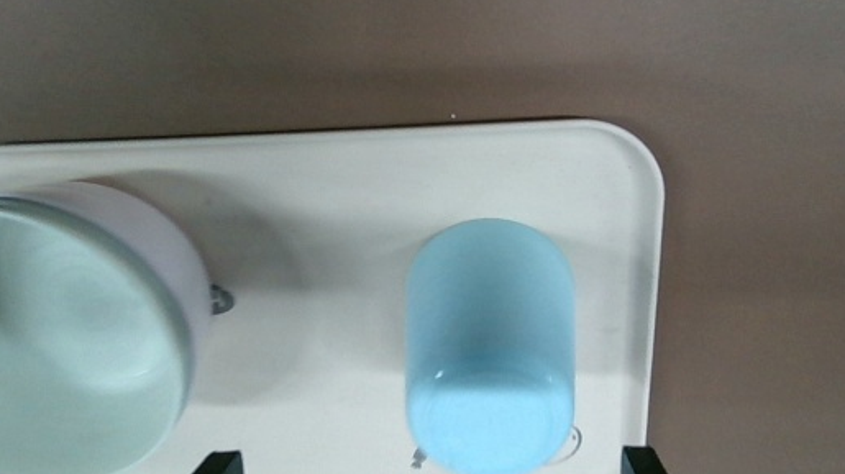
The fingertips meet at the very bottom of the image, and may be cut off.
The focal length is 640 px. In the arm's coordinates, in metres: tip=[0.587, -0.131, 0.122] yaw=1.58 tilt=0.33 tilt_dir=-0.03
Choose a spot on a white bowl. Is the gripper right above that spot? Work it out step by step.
White bowl: at (79, 304)
Spot straight below the gripper: (446, 345)
Error right in the image ≈ -0.163 m
Error up in the image ≈ -0.018 m (measured parallel to the ground, though from here the point appears above the landing spot)
Image right, in the arm's axes = (cos(yaw), sin(yaw)) = (cos(1.58), sin(1.58)) = (-0.009, 1.000)
Image up, in the arm's axes = (-sin(yaw), cos(yaw)) = (-1.000, -0.009)
Move = error right × image right + error up × image up = -0.163 × (-0.009, 1.000) + (-0.018) × (-1.000, -0.009) = (0.019, -0.163) m
Goal = tip + move = (0.587, -0.131) + (0.019, -0.163) = (0.606, -0.294) m
Length of the move = √(0.019² + (-0.163)²) = 0.164 m
Lined up (within 0.02 m)? 0.164 ≥ 0.02, so no
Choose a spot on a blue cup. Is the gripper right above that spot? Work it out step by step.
Blue cup: at (491, 364)
Spot straight below the gripper: (446, 345)
Error right in the image ≈ 0.015 m
Error up in the image ≈ 0.000 m
Image right, in the arm's axes = (cos(yaw), sin(yaw)) = (cos(1.58), sin(1.58)) = (-0.009, 1.000)
Image up, in the arm's axes = (-sin(yaw), cos(yaw)) = (-1.000, -0.009)
Move = error right × image right + error up × image up = 0.015 × (-0.009, 1.000) + 0.000 × (-1.000, -0.009) = (0.000, 0.015) m
Goal = tip + move = (0.587, -0.131) + (0.000, 0.015) = (0.587, -0.116) m
Length of the move = √(0.000² + 0.015²) = 0.015 m
Lined up (within 0.02 m)? 0.015 < 0.02, so yes
